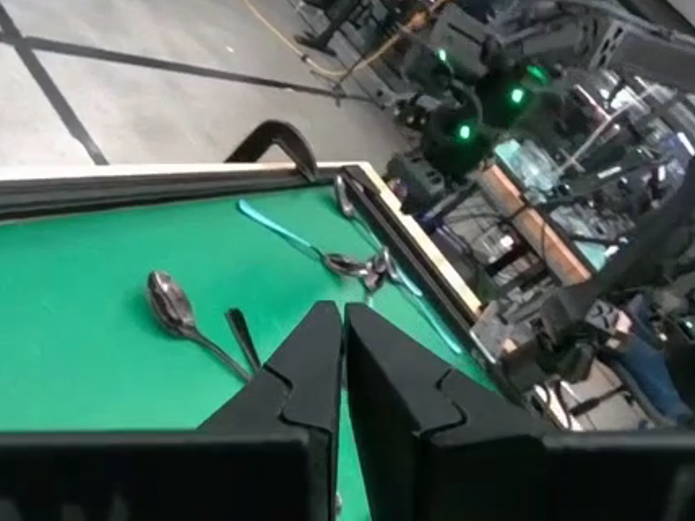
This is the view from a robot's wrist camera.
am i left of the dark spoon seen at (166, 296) no
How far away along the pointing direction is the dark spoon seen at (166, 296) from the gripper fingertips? 9.3 inches ahead.
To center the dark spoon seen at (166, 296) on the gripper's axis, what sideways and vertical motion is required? Move 3.9 inches left and 4.4 inches down.
